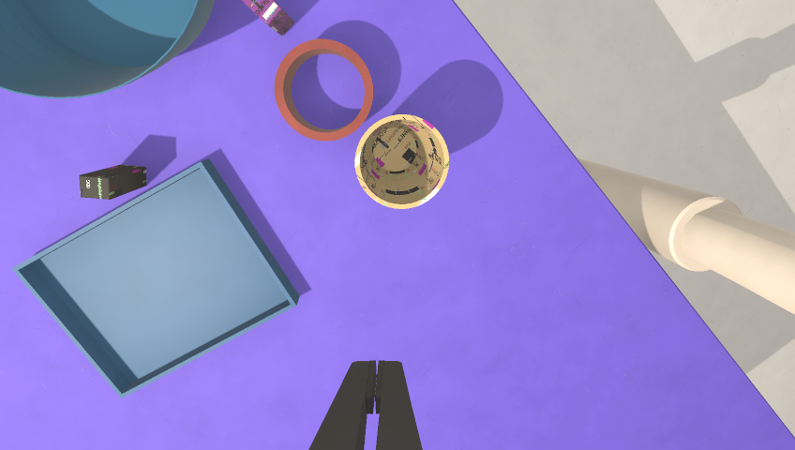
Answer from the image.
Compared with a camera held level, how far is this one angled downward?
roughly 74°

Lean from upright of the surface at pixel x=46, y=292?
roughly 0°

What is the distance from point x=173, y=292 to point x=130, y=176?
roughly 14.1 cm

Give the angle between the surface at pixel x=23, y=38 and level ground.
roughly 75°

